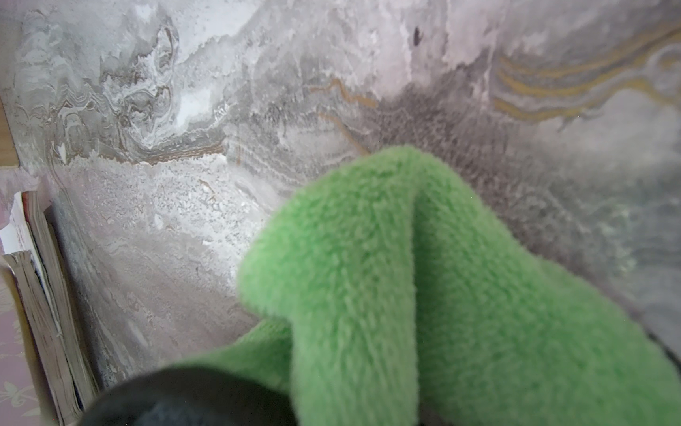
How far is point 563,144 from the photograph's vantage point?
2.62 inches

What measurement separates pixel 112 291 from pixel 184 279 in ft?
0.44

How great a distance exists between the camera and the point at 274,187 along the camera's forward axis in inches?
4.85

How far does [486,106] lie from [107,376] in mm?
411

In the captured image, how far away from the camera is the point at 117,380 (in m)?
0.28

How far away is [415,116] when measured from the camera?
85 mm

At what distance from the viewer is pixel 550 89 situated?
2.61 inches

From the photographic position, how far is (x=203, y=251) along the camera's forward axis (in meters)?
0.16

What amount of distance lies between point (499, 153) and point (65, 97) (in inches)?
13.90

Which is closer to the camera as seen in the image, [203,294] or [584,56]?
[584,56]

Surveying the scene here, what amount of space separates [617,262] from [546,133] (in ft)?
0.11

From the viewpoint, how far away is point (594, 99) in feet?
0.20

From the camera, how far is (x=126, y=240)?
21.9 cm

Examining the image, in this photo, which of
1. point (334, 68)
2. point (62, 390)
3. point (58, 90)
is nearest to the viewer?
point (334, 68)

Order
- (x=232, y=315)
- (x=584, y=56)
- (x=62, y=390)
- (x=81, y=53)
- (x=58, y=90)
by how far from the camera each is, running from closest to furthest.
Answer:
(x=584, y=56)
(x=232, y=315)
(x=81, y=53)
(x=58, y=90)
(x=62, y=390)

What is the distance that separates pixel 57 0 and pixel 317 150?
295 mm

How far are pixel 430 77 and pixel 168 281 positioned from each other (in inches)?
7.94

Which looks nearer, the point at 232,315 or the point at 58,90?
the point at 232,315

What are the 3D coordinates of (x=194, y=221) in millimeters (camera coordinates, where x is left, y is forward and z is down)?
(88, 163, 4)

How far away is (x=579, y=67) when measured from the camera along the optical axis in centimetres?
6.3

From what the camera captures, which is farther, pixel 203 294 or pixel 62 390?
pixel 62 390

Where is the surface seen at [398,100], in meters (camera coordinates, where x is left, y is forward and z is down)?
(-0.020, 0.087, -0.035)

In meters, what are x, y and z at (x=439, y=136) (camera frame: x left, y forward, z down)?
(-0.031, 0.082, -0.022)
